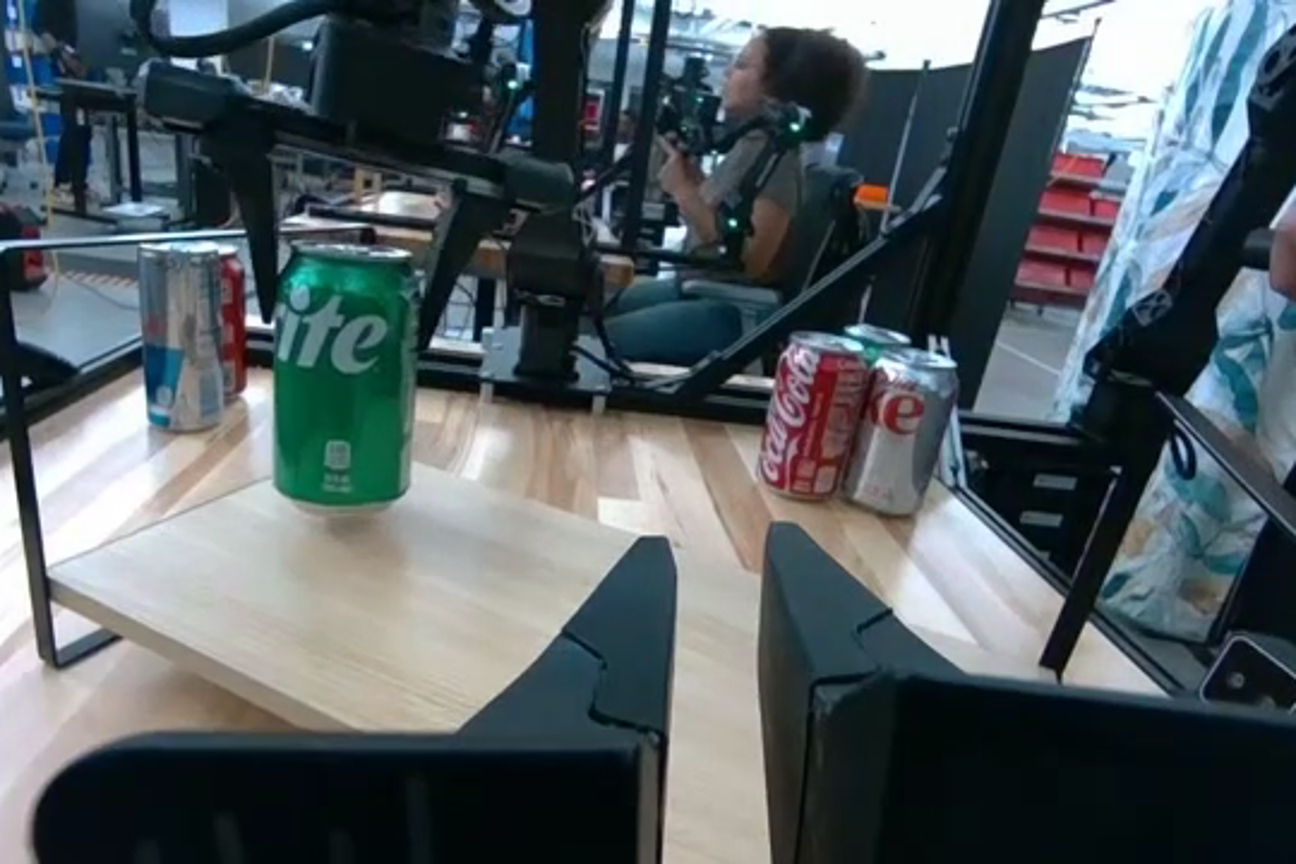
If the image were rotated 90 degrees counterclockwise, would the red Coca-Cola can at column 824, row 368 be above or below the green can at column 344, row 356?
above
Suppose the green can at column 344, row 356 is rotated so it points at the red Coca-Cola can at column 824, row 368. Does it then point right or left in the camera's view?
right
